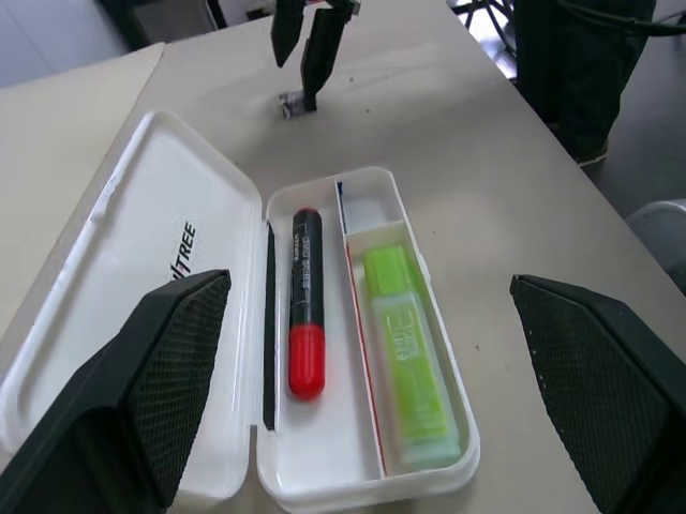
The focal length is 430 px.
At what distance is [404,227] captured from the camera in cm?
22.5

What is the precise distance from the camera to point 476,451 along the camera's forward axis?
15.1cm

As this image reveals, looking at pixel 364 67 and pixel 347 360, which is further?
pixel 364 67

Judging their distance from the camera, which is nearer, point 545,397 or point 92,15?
point 545,397

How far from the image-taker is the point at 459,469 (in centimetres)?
14.8

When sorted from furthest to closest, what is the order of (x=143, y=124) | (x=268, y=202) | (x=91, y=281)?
(x=268, y=202) > (x=143, y=124) > (x=91, y=281)

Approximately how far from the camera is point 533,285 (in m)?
0.092

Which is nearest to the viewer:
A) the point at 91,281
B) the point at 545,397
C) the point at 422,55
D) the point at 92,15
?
the point at 545,397

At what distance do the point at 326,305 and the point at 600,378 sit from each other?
6.40 inches

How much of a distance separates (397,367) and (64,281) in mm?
129

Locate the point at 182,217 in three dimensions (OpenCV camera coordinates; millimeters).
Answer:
(-75, -19, 197)

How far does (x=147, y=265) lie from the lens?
0.544 feet

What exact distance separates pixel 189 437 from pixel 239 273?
0.147m

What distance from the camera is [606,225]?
214 mm

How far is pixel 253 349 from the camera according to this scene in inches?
7.83

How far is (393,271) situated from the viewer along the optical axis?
0.213 meters

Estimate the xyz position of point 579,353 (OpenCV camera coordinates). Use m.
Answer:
(0.043, 0.017, 0.075)

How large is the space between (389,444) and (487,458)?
0.122ft

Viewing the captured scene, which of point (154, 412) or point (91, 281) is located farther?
point (91, 281)

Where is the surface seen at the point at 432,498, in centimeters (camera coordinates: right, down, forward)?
(3.2, 8.6, 14.9)

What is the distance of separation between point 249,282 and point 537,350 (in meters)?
0.160

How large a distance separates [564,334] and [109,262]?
146 mm

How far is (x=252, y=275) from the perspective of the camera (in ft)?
0.740
